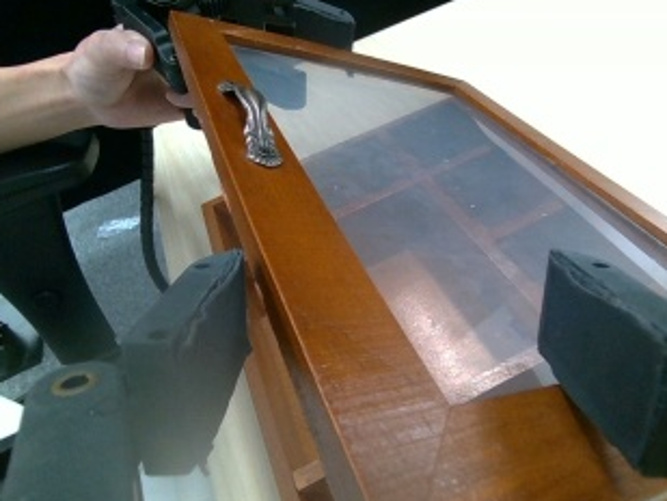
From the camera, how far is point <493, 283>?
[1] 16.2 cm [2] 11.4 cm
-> 1
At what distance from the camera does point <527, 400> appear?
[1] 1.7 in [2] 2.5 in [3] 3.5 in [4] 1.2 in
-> 3
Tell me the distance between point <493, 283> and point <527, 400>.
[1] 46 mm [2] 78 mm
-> 2
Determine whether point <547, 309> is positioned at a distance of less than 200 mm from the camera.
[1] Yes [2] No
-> 1
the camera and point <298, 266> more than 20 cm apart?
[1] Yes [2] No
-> 2
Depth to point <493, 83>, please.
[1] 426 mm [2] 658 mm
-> 1
